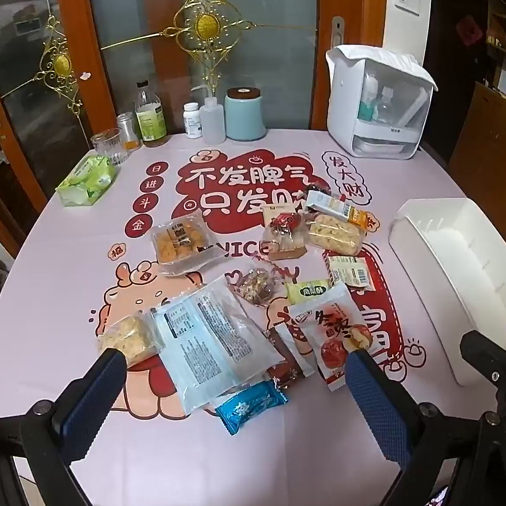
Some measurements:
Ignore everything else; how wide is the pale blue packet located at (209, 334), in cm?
approx. 12.0 cm

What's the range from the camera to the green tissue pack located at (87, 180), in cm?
approx. 51.7 cm

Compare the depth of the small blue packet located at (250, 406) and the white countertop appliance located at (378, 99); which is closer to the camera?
the small blue packet

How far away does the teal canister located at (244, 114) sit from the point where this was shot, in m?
approx. 0.574 m

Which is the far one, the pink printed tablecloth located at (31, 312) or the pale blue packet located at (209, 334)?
the pink printed tablecloth

